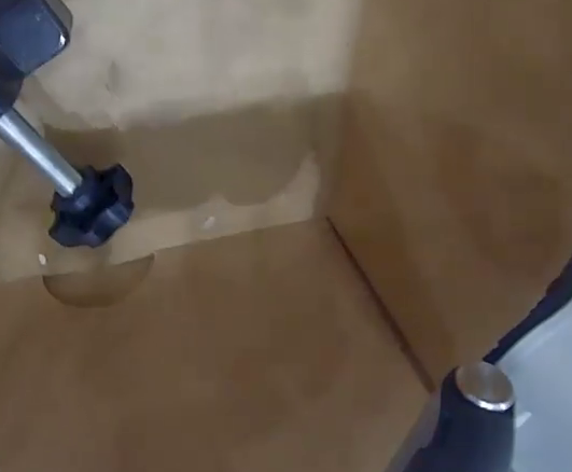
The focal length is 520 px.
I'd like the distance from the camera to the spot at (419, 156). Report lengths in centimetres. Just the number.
17.2

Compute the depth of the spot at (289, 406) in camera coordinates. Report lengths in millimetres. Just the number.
180

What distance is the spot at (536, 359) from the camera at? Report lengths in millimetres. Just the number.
91

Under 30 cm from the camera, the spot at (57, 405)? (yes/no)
Yes.

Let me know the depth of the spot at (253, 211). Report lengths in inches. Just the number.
9.3

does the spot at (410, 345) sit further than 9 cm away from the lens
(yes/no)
Yes.

